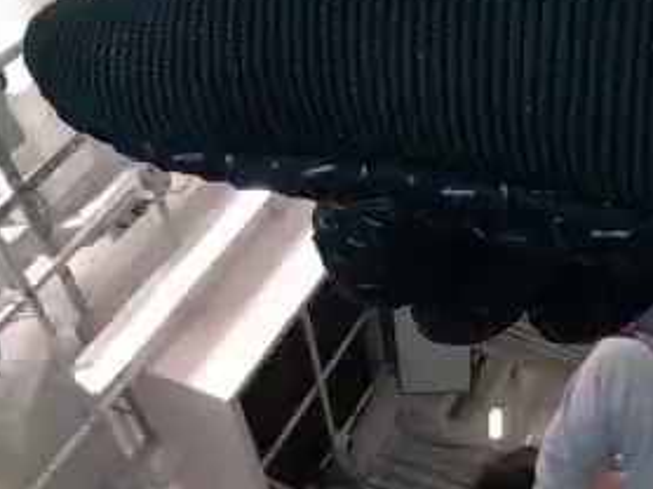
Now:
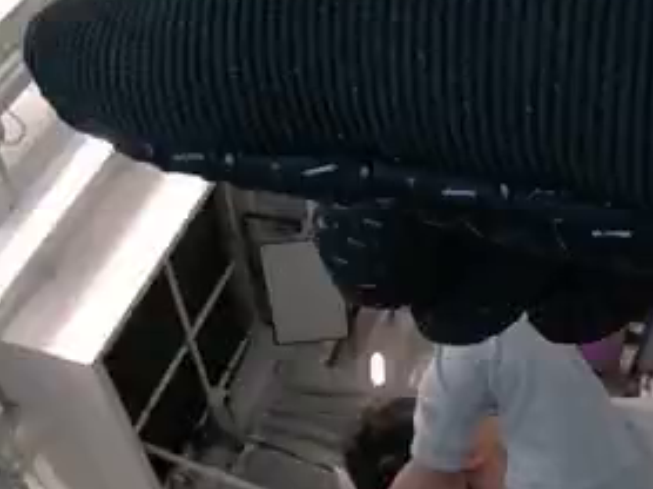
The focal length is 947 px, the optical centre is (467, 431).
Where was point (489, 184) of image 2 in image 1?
on the gripper
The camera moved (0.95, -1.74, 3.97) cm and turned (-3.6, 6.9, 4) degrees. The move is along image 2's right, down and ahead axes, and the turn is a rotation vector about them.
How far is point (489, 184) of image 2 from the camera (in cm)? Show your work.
Same point in image 1: it moves with the camera, so can't triangulate
Estimated depth ≈ 8.0 cm
